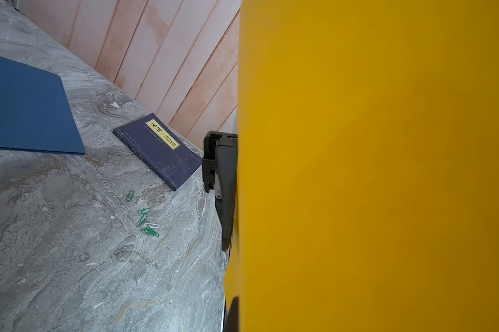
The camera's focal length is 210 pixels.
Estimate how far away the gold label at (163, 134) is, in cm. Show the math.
Real size ≈ 9.1 cm
Edges: (149, 121), (176, 147)
Size in the image = √((176 - 149)² + (147 - 121)²) = 37 px
Distance from the camera = focal length × real size / size in the image = 210 × 9.1 / 37 = 51.6 cm
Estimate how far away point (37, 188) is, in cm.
30.1
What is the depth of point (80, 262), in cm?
28.6
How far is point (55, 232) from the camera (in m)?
0.286
